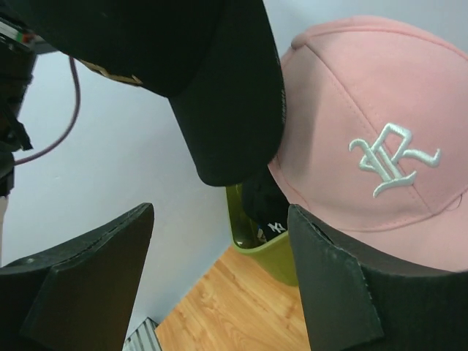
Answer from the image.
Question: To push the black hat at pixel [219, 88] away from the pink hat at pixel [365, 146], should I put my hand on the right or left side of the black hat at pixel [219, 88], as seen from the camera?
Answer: Right

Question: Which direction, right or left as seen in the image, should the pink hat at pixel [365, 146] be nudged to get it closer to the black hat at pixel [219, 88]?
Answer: Left

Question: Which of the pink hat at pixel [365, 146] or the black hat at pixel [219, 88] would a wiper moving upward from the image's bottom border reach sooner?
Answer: The pink hat

